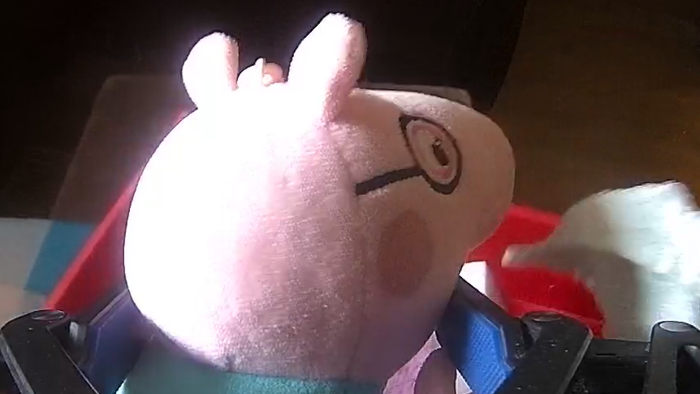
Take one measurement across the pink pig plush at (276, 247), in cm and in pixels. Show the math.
Real size ≈ 6.4 cm
Edges: (127, 223), (456, 277)
Size in the image = √((456 - 127)² + (277 - 223)²) = 333 px
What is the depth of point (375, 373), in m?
0.108
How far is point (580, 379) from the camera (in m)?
0.084
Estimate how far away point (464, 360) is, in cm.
10.9
